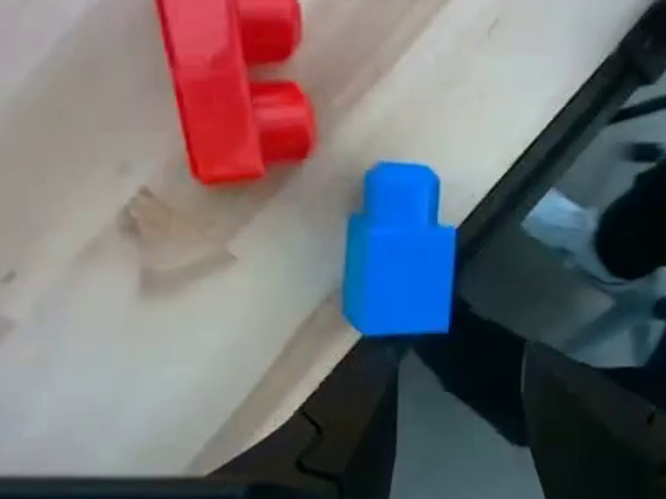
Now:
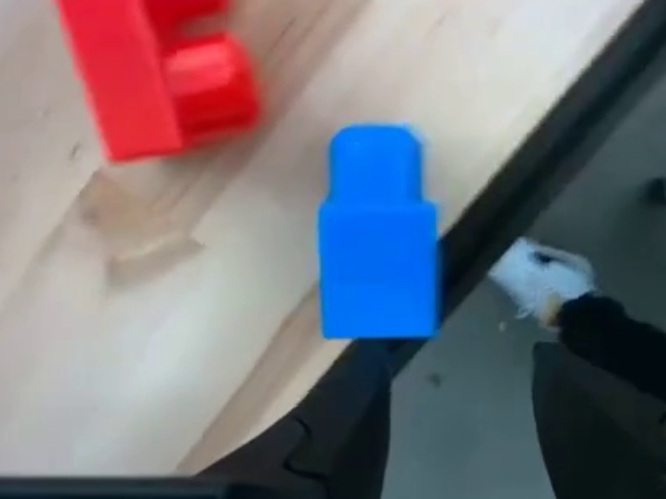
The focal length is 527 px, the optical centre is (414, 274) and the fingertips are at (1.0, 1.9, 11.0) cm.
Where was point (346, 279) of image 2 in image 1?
[377, 287]
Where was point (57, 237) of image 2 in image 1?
[94, 247]
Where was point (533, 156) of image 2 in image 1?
[503, 194]
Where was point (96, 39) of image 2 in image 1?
[202, 79]
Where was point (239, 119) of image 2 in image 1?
[300, 152]
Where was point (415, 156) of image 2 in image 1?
[436, 190]
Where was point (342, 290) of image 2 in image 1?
[372, 296]
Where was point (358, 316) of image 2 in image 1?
[385, 316]
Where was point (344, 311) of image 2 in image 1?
[373, 312]
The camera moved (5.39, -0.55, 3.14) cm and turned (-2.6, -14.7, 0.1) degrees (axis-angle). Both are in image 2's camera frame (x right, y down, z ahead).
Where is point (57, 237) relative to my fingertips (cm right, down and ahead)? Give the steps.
Same point in image 1: (94, 247)
Lens distortion: small
With the camera's turn undone = (94, 247) rotated by (2.6, 14.7, -0.1) degrees = (257, 227)
Disparity in x = 257 − 57 = 200 px
Pixels from centre = 257 − 414 = -157 px
Depth = (focal length × move right − pixels from centre × move ahead) / disparity = (527 × 5.39 − (-157) × 3.14) / 200 = (2840.53 − (-492.98)) / 200 = 3333.51 / 200 = 16.7 cm
Right of the camera ≈ -11.5 cm
Down from the camera ≈ -1.2 cm
Offset = (right, down, depth) − fingertips = (-11.5, -1.2, 16.7) − (1.0, 1.9, 11.0) = (-12.5, -3.1, 5.7) cm
If I closed now, would that point be between the fingertips? no
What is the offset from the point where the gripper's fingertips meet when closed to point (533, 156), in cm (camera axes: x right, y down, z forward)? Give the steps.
Same point in image 1: (503, 194)
Lens distortion: small
With the camera's turn undone = (503, 194) rotated by (2.6, 14.7, -0.1) degrees = (653, 161)
Disparity in x = 653 − 533 = 120 px
Pixels from centre = 653 − 414 = 239 px
Depth = (focal length × move right − pixels from centre × move ahead) / disparity = (527 × 5.39 − 239 × 3.14) / 120 = (2840.53 − 750.46) / 120 = 2090.07 / 120 = 17.4 cm
Right of the camera = (x − centre x) × depth / focal length = (533 − 414) × 17.4 / 527 = 3.9 cm
Down from the camera = (y − centre y) × depth / focal length = (156 − 274) × 17.4 / 527 = -3.9 cm
Offset = (right, down, depth) − fingertips = (3.9, -3.9, 17.4) − (1.0, 1.9, 11.0) = (2.9, -5.8, 6.4) cm
If I closed now, would that point be between the fingertips? no
